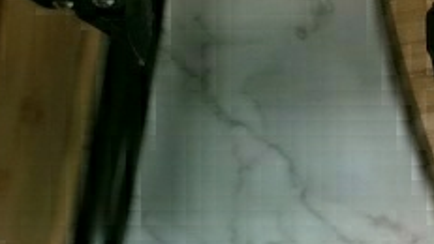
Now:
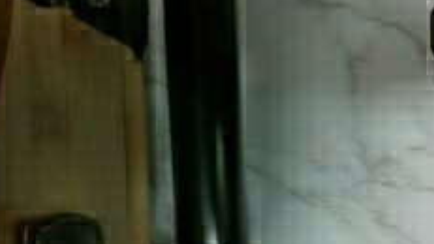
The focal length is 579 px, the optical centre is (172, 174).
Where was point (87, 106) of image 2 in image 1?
[25, 166]
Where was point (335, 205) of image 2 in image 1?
out of view
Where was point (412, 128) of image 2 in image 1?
[273, 228]
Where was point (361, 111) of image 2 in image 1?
[239, 207]
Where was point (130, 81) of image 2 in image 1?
[68, 146]
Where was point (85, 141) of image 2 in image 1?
[17, 193]
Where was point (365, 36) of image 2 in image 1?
[253, 150]
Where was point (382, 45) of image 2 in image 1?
[264, 160]
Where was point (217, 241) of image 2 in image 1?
out of view
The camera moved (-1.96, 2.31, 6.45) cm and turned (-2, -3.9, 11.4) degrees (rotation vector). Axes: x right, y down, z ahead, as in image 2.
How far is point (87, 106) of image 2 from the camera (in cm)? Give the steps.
Match in image 1: (25, 166)
Lens distortion: small
With the camera's turn undone = (25, 166) rotated by (2, 3.9, -11.4) degrees = (65, 171)
Parallax in y = 171 − 106 = 65 px
Pixels from centre = 171 − 174 = -3 px
Depth = (focal length × move down − pixels from centre × move ahead) ÷ parallax = (579 × 2.31 − (-3) × 6.45) ÷ 65 = (1337.49 − (-19.35)) ÷ 65 = 1356.84 ÷ 65 = 20.9 cm
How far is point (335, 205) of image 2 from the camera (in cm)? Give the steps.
Match in image 1: out of view, so can't triangulate
Depth by eye ≈ 23.8 cm
